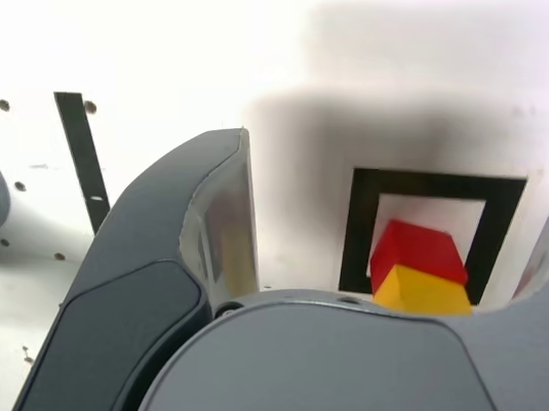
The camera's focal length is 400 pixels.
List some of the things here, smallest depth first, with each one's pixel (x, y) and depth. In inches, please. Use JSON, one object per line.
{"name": "yellow block", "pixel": [406, 289], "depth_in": 8.3}
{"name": "red block", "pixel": [435, 252], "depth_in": 9.3}

